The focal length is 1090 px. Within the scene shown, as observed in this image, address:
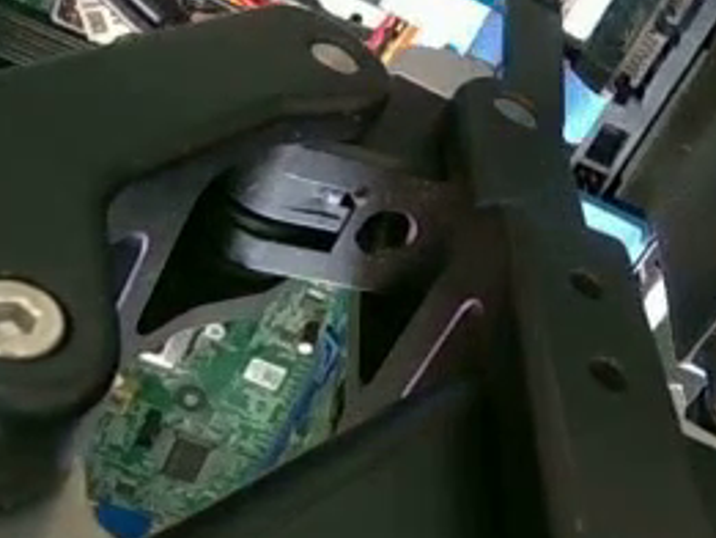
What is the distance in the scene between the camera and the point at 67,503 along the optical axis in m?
0.074

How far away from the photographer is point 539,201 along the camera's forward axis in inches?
4.02

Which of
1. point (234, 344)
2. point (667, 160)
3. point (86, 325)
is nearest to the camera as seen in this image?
point (86, 325)

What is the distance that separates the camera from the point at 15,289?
7.3cm

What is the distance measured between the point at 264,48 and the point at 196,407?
32.4 cm

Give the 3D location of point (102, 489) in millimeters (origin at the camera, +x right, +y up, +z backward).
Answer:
(-96, -84, -449)

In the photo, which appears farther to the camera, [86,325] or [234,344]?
[234,344]

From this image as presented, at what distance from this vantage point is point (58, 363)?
70 mm

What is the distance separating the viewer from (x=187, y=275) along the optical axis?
11.2cm

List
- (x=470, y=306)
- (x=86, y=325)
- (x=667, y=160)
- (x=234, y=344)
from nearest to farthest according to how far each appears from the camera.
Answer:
(x=86, y=325) → (x=470, y=306) → (x=667, y=160) → (x=234, y=344)

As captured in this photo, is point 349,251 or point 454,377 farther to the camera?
point 349,251

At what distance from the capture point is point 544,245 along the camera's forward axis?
0.094 meters

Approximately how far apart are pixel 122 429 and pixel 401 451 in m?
0.364

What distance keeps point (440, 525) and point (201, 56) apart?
0.164ft

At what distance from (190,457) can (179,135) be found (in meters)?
0.353

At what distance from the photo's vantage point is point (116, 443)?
433 mm

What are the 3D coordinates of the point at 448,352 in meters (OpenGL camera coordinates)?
(0.008, -0.007, -0.099)

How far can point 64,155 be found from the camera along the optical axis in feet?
0.279

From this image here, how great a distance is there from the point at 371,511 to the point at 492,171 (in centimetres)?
4.2

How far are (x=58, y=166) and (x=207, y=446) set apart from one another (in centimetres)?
35.5

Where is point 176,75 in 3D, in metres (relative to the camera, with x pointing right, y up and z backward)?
(-0.016, 0.017, -0.099)

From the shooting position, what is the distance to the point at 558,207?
10.3 cm
